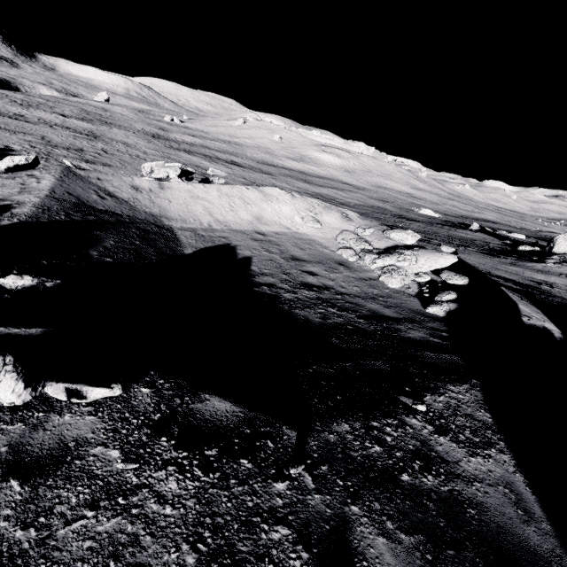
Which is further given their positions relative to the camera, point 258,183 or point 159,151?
point 159,151

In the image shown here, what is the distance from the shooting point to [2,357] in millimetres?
2564

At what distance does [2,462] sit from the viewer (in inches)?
92.1

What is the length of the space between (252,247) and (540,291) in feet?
65.1

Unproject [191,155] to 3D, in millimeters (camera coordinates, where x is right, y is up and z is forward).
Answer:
(-19245, 26868, 59500)

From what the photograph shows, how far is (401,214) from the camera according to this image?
53969 millimetres

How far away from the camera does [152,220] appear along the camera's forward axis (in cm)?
1082

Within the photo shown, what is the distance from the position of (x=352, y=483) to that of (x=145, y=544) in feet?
5.76

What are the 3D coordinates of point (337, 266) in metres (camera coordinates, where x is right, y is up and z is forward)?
(1.99, 0.63, 10.38)

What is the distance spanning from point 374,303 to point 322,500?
19.6 feet

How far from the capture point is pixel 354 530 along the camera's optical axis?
2297 mm

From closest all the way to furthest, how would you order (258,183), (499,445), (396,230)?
(499,445)
(396,230)
(258,183)

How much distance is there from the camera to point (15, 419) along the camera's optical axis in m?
2.66

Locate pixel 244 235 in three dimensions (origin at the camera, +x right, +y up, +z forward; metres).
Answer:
(-1.64, 2.01, 11.79)

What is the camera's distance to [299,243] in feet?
40.1

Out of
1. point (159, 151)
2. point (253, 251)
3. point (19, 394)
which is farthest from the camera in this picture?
point (159, 151)

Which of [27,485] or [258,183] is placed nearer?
[27,485]

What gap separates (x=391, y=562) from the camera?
213cm

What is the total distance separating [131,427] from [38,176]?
11857 millimetres

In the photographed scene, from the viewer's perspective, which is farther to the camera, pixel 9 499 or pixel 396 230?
pixel 396 230

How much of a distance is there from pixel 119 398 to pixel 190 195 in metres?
11.9

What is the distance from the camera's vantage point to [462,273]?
10.8 m

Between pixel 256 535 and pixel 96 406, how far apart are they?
200cm
